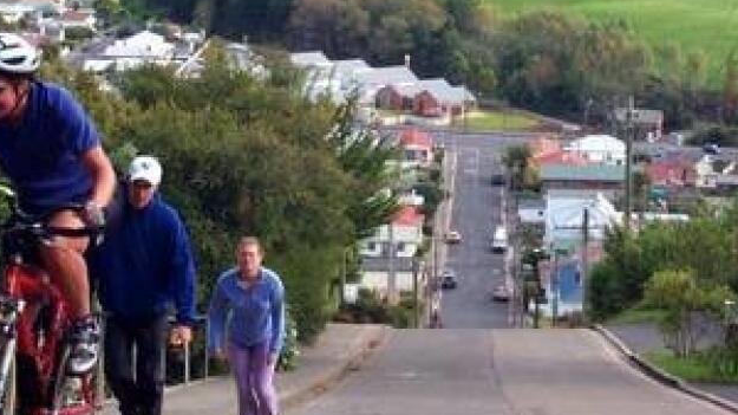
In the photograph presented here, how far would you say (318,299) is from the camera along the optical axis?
34.9 m

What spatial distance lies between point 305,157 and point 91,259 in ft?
70.2

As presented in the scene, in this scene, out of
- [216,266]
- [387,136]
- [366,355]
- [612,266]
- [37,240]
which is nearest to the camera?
[37,240]

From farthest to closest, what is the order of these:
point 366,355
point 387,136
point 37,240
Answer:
point 387,136 → point 366,355 → point 37,240

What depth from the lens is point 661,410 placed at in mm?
24445

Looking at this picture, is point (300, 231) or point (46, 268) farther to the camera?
point (300, 231)

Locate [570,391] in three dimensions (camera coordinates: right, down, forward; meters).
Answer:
(3.07, 2.80, 28.07)

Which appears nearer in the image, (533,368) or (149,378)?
(149,378)

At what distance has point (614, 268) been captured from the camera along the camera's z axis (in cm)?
6390

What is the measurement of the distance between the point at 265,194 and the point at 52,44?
29.6 meters

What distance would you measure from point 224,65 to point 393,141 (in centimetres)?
1943

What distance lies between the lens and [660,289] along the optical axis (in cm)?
3682

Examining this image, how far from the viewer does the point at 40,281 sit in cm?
833

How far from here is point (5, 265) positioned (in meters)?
8.12

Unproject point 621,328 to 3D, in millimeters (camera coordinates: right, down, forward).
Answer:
(7241, 3451, 52950)

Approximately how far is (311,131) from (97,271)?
2447cm

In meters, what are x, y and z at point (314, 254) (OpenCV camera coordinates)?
(-0.97, 0.84, 33.09)

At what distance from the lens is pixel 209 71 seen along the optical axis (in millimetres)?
35304

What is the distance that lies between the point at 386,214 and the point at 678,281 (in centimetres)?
1014

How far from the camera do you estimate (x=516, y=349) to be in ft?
133

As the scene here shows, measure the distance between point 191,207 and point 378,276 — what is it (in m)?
48.5

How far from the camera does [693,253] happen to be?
56646 mm

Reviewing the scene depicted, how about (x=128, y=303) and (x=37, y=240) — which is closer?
(x=37, y=240)
